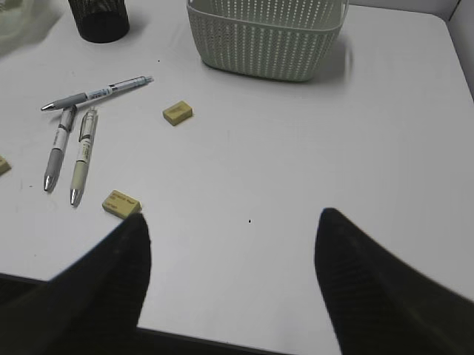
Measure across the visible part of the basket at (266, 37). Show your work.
True size ≈ 18.4 cm
Opposite edges: (194, 41), (334, 41)
Size in the image = 334 − 194 = 140 px
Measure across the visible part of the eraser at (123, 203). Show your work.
True size ≈ 2.3 cm
Opposite edges: (117, 216), (127, 195)
Size in the image = √((127 − 117)² + (216 − 195)²) = 23 px
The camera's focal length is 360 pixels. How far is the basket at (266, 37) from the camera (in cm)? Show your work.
Distance = focal length × true size ÷ size in the image = 360 × 18.4 ÷ 140 = 47.3 cm
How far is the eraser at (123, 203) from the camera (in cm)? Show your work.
Distance = focal length × true size ÷ size in the image = 360 × 2.3 ÷ 23 = 36.0 cm
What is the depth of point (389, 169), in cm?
42.3
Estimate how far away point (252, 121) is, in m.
0.46
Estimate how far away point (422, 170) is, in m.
0.42
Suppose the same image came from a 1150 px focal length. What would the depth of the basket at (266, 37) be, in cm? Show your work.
Distance = focal length × true size ÷ size in the image = 1150 × 18.4 ÷ 140 = 151.1 cm
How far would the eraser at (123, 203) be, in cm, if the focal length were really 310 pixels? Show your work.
Distance = focal length × true size ÷ size in the image = 310 × 2.3 ÷ 23 = 31.0 cm
